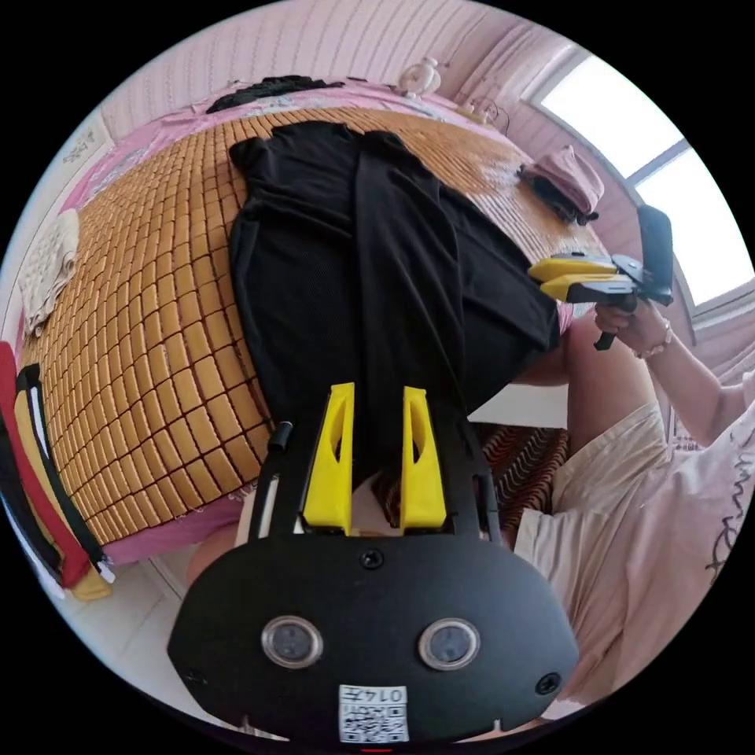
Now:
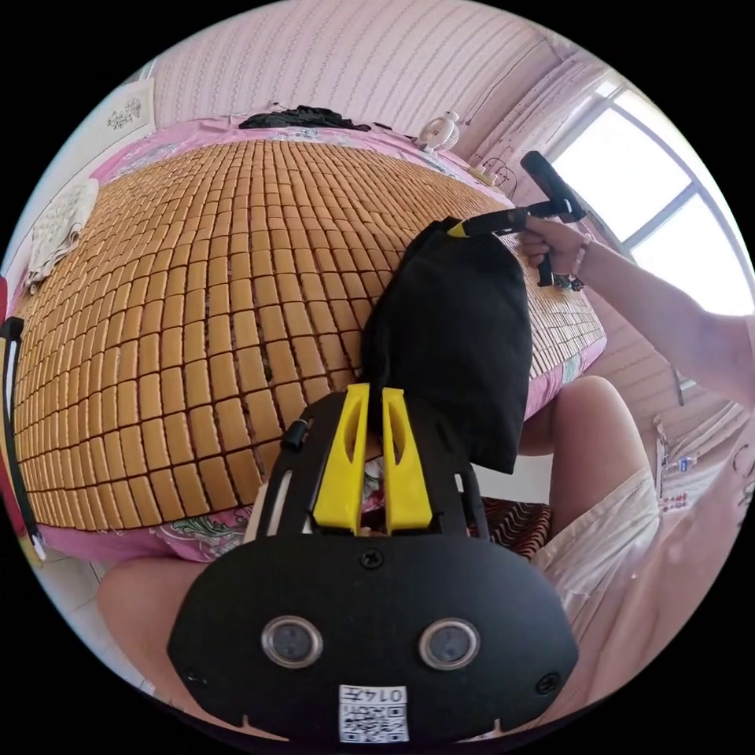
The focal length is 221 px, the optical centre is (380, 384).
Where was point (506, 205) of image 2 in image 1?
[501, 142]
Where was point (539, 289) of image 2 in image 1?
[545, 227]
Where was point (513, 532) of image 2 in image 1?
[536, 457]
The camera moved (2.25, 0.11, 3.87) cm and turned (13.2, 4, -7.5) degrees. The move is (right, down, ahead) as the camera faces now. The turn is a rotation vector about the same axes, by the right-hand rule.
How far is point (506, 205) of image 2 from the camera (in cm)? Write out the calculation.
Match in image 1: (501, 142)
Lens distortion: too large to triangulate
Depth by eye ~ 94.5 cm
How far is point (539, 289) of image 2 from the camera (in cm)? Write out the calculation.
Match in image 1: (545, 227)
Lens distortion: too large to triangulate
Depth by eye ~ 53.0 cm
